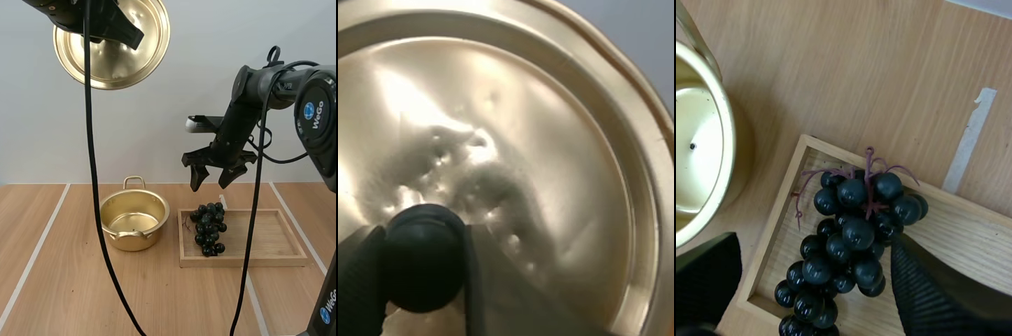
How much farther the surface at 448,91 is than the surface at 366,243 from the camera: 1.4 inches.
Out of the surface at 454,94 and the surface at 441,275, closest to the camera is the surface at 441,275.
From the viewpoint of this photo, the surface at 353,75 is 5.6 inches away.
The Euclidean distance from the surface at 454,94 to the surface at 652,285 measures 3.6 inches.
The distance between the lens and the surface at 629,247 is 6.0 inches.
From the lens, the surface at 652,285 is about 5.9 inches away.
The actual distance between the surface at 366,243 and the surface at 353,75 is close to 2.5 inches.
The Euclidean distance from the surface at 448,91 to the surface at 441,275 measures 2.4 inches.
